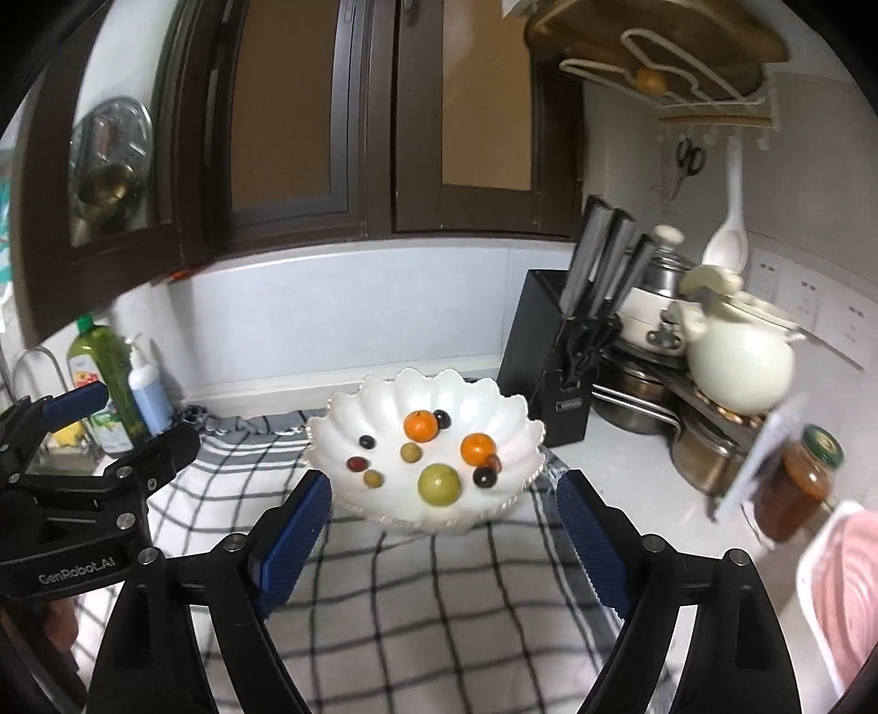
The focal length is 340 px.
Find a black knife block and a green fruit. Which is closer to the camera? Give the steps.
Black knife block: pixel (535, 358), depth ~ 42.5 cm
Green fruit: pixel (440, 481), depth ~ 34.9 cm
Depths: 34.9 < 42.5
Answer: green fruit
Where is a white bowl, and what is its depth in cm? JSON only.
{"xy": [376, 412], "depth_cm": 48.2}
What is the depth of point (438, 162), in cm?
47.3
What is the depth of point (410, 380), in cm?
50.5
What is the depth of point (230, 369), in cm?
48.1
